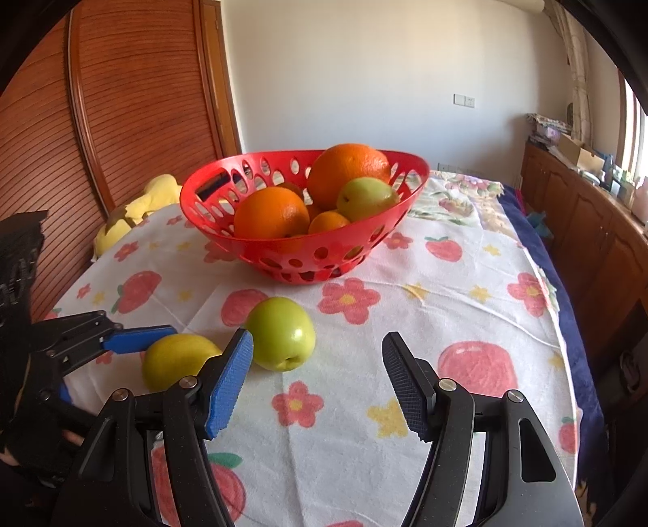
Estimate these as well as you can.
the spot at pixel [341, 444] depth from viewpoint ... 13.0 cm.
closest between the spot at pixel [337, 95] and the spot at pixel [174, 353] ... The spot at pixel [174, 353].
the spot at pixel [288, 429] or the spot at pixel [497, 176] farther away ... The spot at pixel [497, 176].
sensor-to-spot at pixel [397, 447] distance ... 12.3 cm.
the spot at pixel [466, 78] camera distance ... 117.3 cm.
